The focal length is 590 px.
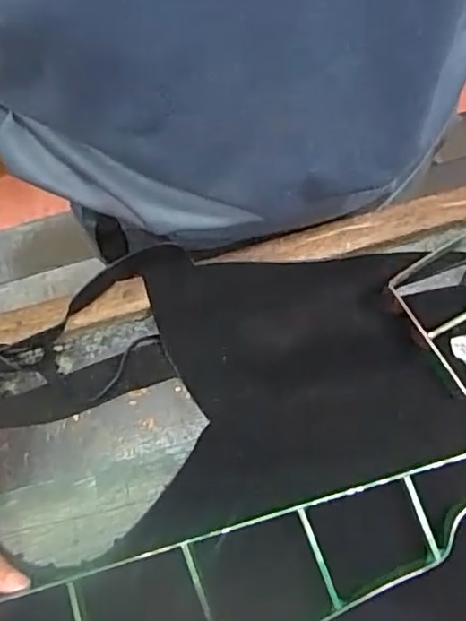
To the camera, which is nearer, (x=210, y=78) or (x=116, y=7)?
(x=116, y=7)

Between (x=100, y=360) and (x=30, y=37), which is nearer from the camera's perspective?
(x=30, y=37)

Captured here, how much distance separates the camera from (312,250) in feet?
1.58

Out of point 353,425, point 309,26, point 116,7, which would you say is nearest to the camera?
point 116,7

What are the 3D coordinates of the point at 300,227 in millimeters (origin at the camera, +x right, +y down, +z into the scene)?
(56, -68, 487)

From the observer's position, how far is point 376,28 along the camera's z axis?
0.25 metres

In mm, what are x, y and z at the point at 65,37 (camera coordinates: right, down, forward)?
(-60, -98, 223)

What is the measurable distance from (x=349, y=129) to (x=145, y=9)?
132 millimetres

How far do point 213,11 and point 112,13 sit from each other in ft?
0.12

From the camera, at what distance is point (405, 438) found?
17.33 inches

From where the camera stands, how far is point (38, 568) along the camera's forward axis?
440 mm

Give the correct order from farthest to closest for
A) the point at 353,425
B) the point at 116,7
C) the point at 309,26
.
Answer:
the point at 353,425
the point at 309,26
the point at 116,7

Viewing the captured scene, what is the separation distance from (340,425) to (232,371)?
0.314ft

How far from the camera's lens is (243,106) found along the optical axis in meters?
0.28

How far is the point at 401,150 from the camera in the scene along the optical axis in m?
0.34

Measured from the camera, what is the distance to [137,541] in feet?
1.42

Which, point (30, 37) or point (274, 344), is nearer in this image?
point (30, 37)

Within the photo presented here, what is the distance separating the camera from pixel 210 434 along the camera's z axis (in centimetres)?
46.1

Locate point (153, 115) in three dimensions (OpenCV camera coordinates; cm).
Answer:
(-3.6, -8.9, 27.9)

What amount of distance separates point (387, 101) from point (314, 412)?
24.8cm

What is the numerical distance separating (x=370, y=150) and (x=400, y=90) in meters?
0.05

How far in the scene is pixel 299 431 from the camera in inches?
17.97

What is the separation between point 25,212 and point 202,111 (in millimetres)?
1340
